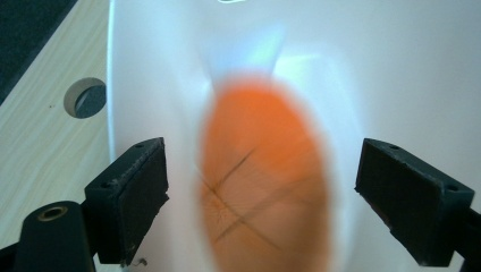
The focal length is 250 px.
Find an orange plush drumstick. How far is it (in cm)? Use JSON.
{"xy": [264, 195], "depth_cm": 23.2}
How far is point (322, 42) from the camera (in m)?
0.253
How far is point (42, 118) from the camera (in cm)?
26.4
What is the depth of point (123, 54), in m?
0.114
